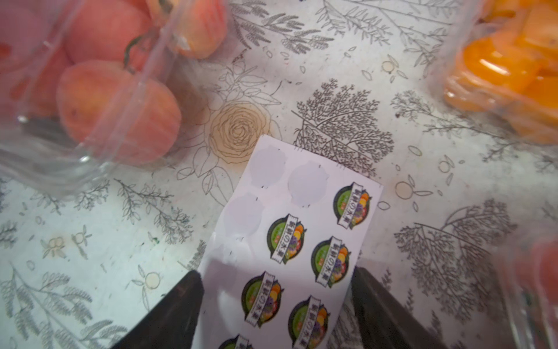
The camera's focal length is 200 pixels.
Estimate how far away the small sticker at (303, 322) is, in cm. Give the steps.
Actual span ~ 1.9 cm
Edges: (288, 320), (327, 326)
Apparent span = sqrt((327 - 288)**2 + (326 - 320)**2) = 39 px
Depth = focal length * actual span / apparent span = 200 * 1.9 / 39 = 9.7 cm
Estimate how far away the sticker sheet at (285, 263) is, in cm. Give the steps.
Actual span ~ 7.5 cm
Edges: (214, 233), (347, 290)
Apparent span = sqrt((347 - 214)**2 + (290 - 233)**2) = 145 px
Depth = focal length * actual span / apparent span = 200 * 7.5 / 145 = 10.3 cm
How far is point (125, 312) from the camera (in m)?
0.10
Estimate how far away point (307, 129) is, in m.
0.12
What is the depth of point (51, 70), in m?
0.09
